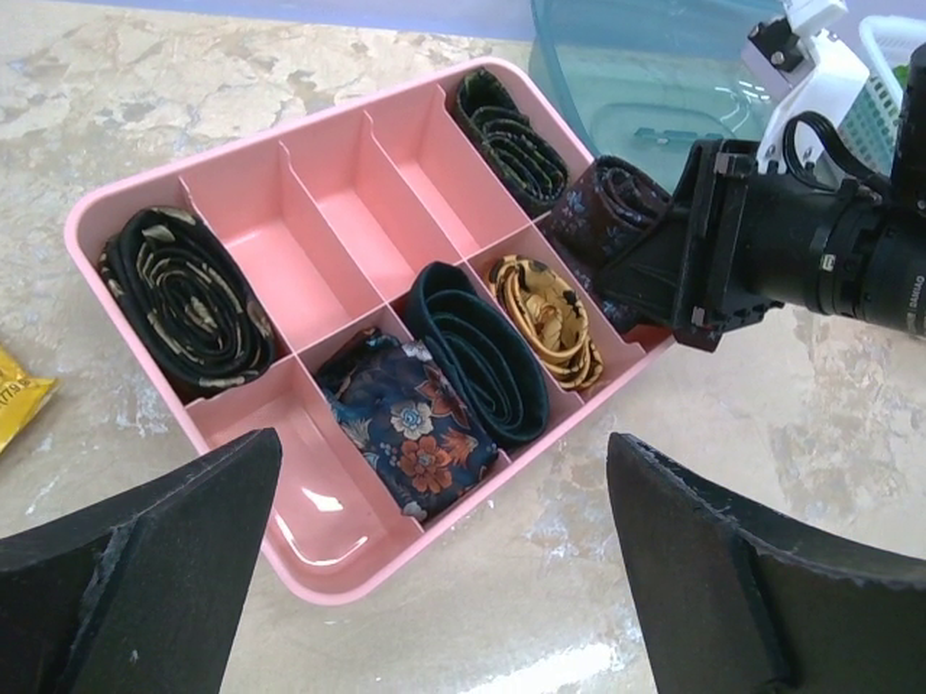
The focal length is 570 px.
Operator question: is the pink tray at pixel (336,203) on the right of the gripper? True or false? false
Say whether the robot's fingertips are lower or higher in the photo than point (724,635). higher
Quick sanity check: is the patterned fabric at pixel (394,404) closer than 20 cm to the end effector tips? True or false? true
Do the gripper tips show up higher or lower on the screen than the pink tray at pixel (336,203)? lower
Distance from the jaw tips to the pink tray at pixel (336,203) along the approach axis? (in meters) 0.270 m
